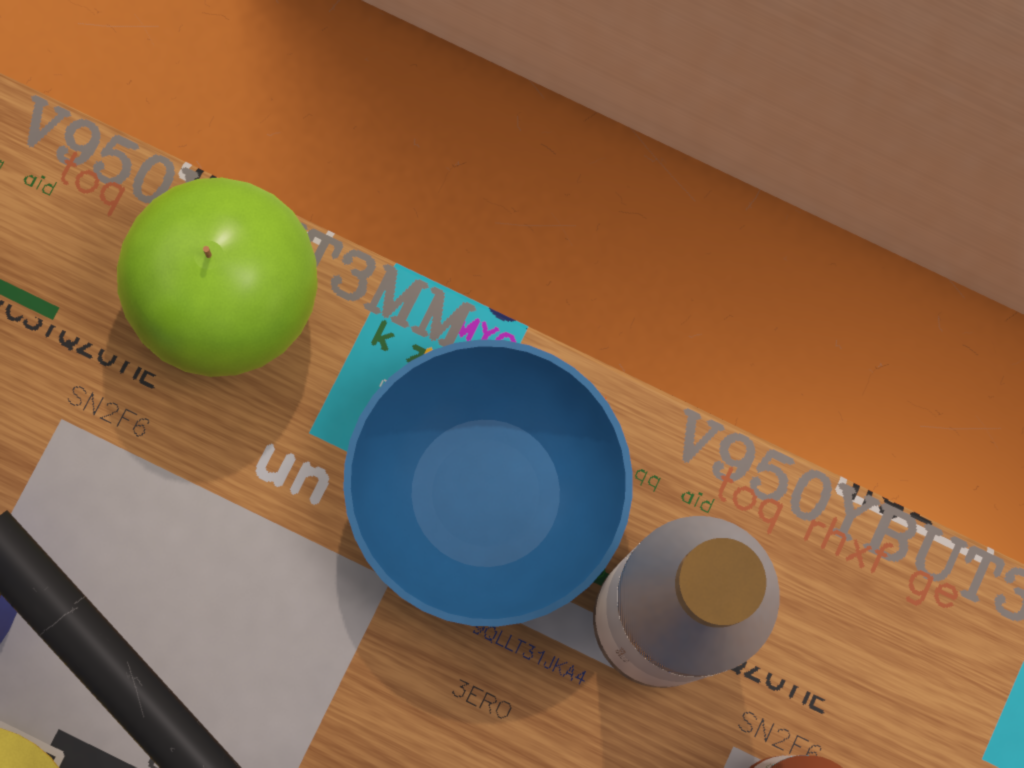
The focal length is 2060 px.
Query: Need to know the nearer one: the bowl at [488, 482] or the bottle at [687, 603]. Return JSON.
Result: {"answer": "bottle"}
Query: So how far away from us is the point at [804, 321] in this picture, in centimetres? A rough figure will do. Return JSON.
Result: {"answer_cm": 161}
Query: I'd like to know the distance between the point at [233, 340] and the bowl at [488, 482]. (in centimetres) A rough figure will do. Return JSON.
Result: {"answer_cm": 13}
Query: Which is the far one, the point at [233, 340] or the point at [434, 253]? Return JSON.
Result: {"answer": "point at [434, 253]"}
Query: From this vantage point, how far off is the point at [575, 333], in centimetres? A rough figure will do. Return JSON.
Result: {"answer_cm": 160}
